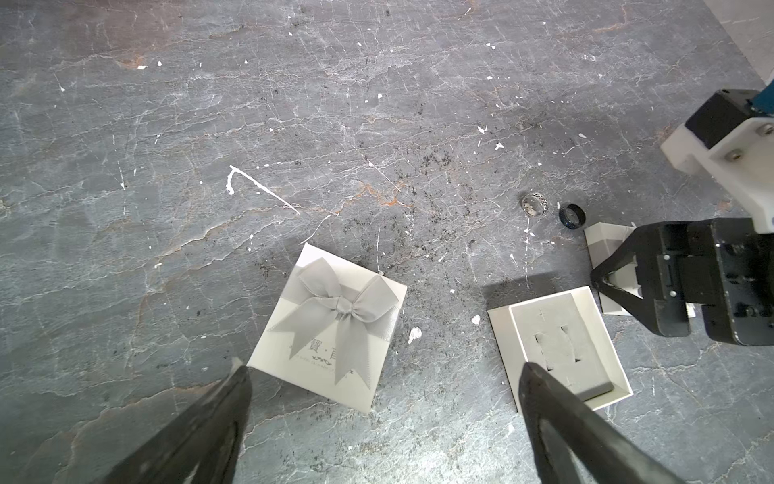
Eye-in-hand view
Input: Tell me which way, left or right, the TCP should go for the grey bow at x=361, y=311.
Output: left
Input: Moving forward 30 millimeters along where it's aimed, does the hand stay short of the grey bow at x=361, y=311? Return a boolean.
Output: true
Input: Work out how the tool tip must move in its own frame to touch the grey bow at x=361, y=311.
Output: 15 millimeters left / 29 millimeters down / 66 millimeters forward
